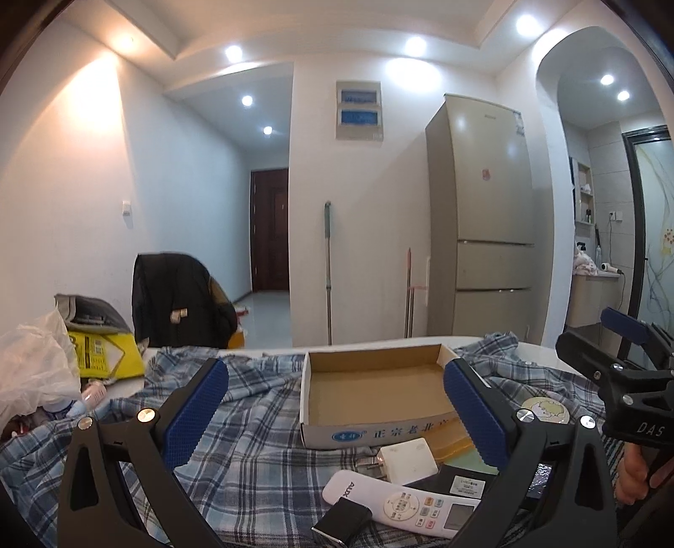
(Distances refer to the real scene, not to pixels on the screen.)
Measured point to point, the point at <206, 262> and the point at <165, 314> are 178 cm apart.
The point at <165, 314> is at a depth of 121 cm.
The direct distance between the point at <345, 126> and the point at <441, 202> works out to 84 cm.
